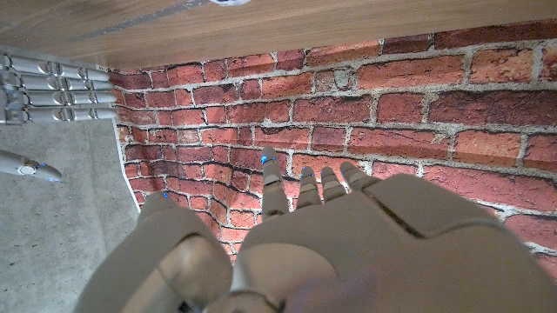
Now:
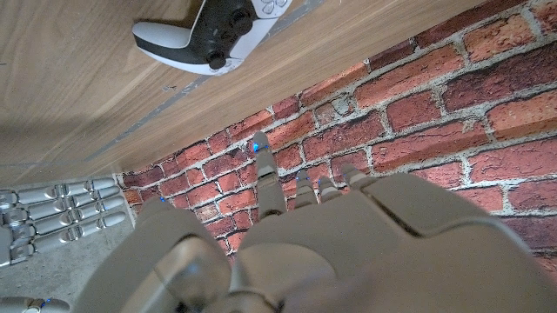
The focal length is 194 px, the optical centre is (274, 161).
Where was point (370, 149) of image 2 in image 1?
[351, 130]
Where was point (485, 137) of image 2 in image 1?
[445, 154]
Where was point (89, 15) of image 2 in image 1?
out of view
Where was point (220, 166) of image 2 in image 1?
[210, 96]
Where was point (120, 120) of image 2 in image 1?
[111, 11]
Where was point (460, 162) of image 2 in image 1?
[417, 167]
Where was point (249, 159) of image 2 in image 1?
[241, 99]
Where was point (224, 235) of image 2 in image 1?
[201, 162]
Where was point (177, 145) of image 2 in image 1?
[170, 59]
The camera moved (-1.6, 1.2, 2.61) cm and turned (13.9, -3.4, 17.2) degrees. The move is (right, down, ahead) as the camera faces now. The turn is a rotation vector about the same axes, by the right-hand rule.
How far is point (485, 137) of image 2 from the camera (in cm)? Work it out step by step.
In image 1: (445, 154)
Lens distortion: small
Corrected for the turn = (445, 154) rotated by (-13.9, 3.4, -17.2) degrees = (461, 147)
Parallax in x = 461 − 485 = -24 px
Pixels from centre = 461 − 274 = 187 px
Depth = (focal length × move right − pixels from centre × move ahead) / parallax = (194 × (-1.6) − 187 × 2.61) / (-24) = (-310.4 − 488.07) / (-24) = -798.47 / (-24) = 33.3 cm
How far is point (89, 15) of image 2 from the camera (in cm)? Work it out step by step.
In image 1: out of view, so can't triangulate
Depth ≈ 17.5 cm
